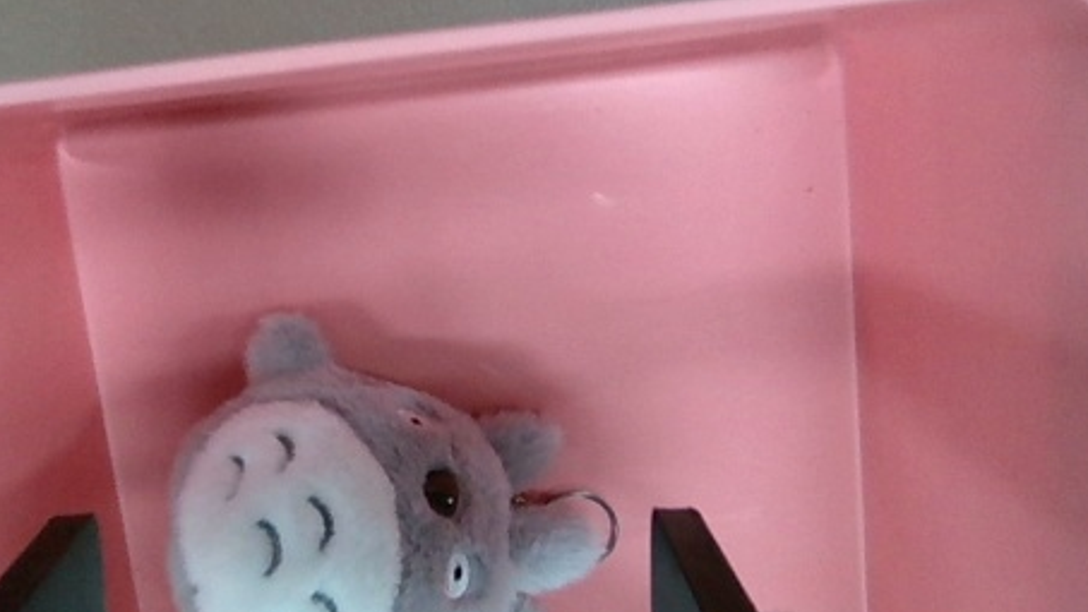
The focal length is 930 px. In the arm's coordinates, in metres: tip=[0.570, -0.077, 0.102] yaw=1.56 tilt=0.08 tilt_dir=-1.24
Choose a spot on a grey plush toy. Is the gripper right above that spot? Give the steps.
Grey plush toy: at (349, 584)
Going straight down, the gripper lands at: (412, 388)
Offset right in the picture ≈ -0.011 m
Offset up in the picture ≈ -0.030 m
Picture right, in the arm's axes = (cos(yaw), sin(yaw)) = (cos(1.56), sin(1.56)) = (0.011, 1.000)
Picture up, in the arm's axes = (-sin(yaw), cos(yaw)) = (-1.000, 0.011)
Move = offset right × picture right + offset up × picture up = -0.011 × (0.011, 1.000) + (-0.030) × (-1.000, 0.011) = (0.030, -0.011) m
New position = tip + move = (0.570, -0.077) + (0.030, -0.011) = (0.600, -0.088) m
Distance to move = √(0.030² + (-0.011)²) = 0.032 m
Lined up (within 0.02 m)? 0.032 ≥ 0.02, so no
